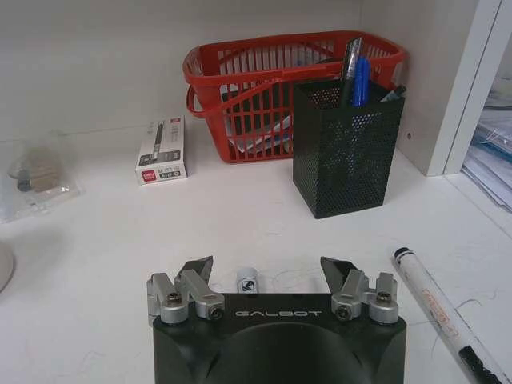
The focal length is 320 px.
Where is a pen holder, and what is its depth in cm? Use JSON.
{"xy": [346, 148], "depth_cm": 26.7}
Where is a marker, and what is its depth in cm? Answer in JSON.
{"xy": [444, 311], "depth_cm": 20.5}
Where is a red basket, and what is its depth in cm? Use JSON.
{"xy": [271, 88], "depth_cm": 32.4}
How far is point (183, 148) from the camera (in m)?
0.40
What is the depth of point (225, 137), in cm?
37.3
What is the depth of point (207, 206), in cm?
33.7
